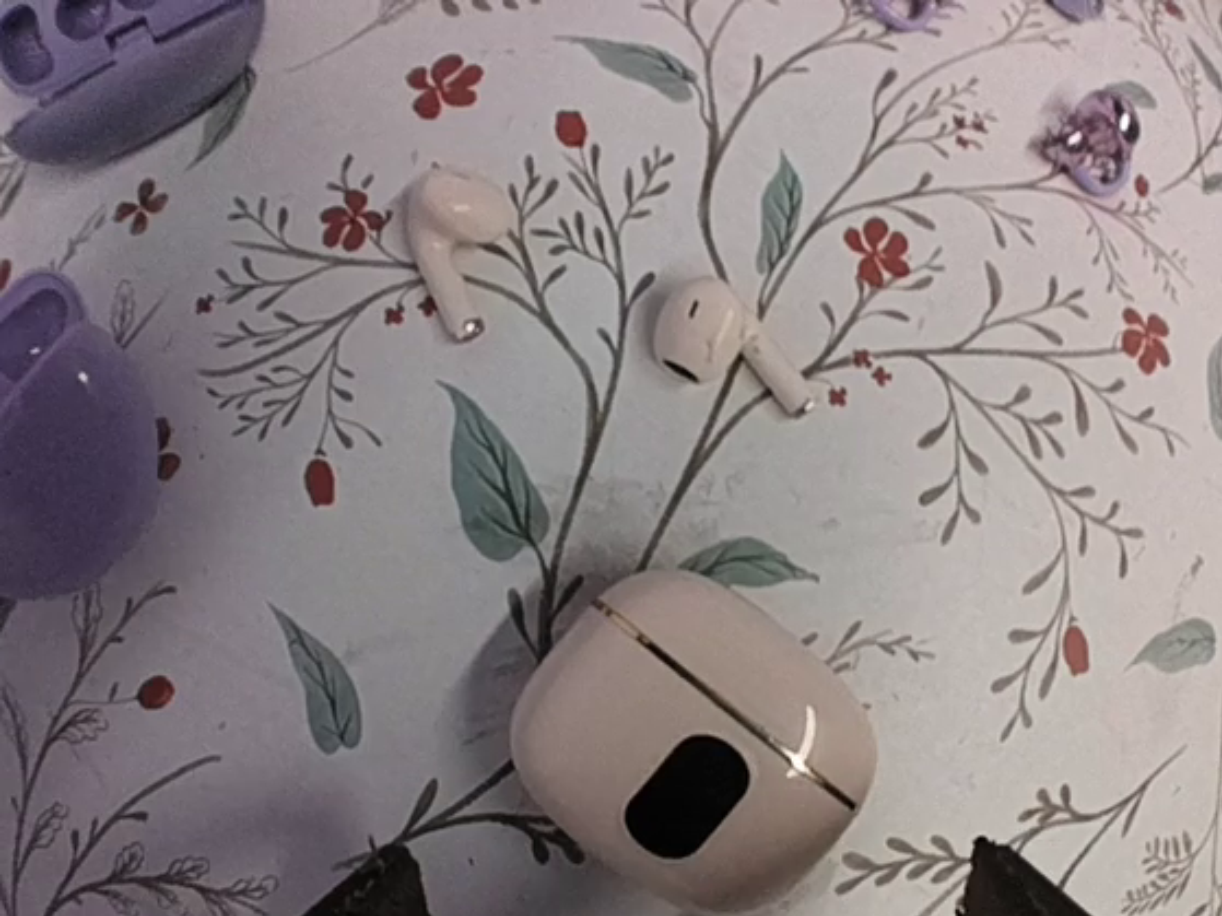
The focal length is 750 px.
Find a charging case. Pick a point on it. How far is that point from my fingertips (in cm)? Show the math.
Where the fingertips would meet: pixel (696, 891), depth ≈ 9.4 cm
Charging case: pixel (683, 733), depth ≈ 10.0 cm
Ahead = object depth − fingertip depth = 10.0 − 9.4 = 0.6 cm
Right of the fingertips ≈ -0.2 cm
Down from the fingertips ≈ -2.2 cm
Distance = √(ahead² + right² + down²) = √(0.6² + (-0.2)² + (-2.2)²) = 2.3 cm
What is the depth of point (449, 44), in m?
0.131
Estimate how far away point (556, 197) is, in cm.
13.1
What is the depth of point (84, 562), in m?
0.093
